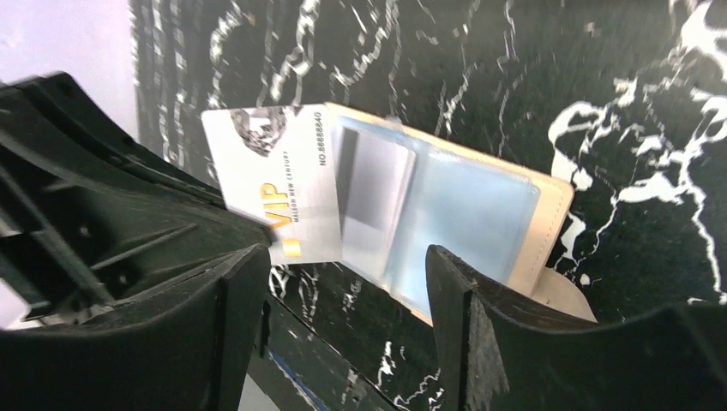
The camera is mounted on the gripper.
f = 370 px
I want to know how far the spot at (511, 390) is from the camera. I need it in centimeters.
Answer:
7 centimetres.
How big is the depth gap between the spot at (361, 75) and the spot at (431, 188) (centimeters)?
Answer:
3 centimetres.
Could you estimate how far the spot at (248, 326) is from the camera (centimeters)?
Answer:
13 centimetres.
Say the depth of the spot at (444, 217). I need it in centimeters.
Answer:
20 centimetres.
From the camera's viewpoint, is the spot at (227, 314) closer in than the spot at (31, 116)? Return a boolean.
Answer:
True
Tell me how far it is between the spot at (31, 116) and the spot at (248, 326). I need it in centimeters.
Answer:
12 centimetres.
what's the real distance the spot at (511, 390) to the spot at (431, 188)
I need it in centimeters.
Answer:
14 centimetres.
